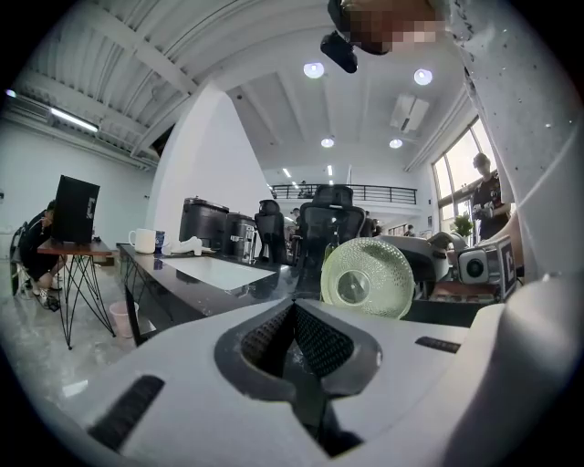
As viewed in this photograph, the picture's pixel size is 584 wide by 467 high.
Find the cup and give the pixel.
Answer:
(369, 279)

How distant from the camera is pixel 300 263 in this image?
1.14 m

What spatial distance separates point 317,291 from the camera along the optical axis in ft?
1.14
